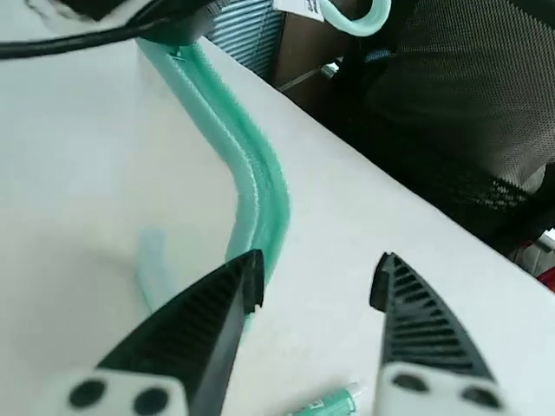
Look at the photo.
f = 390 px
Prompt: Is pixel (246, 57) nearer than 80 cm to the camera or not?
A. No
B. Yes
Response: A

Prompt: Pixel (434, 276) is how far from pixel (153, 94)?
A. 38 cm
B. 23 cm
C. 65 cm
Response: A

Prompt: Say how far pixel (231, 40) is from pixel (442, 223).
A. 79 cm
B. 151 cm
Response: A

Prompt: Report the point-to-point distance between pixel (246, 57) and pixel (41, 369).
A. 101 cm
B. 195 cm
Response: A

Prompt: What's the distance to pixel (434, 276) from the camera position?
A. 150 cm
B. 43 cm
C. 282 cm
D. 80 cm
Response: B

